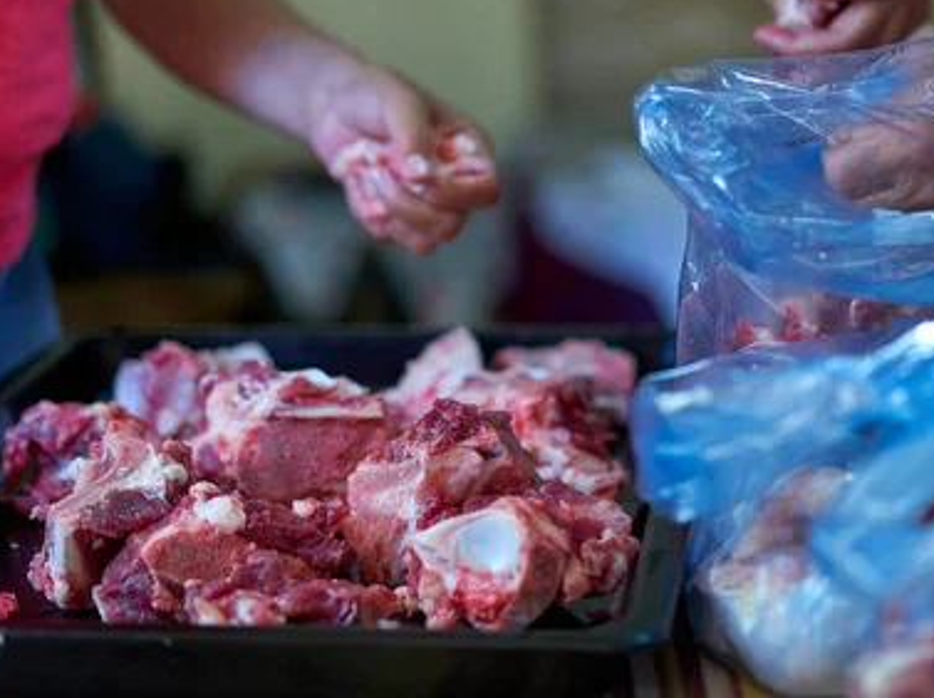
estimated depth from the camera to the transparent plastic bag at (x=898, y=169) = 48.7 inches
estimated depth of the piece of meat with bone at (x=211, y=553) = 46.4 inches
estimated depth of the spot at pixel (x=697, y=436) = 43.0 inches
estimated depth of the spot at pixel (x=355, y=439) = 51.3 inches
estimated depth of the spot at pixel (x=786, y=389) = 43.2 inches
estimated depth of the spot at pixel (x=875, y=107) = 48.7 inches
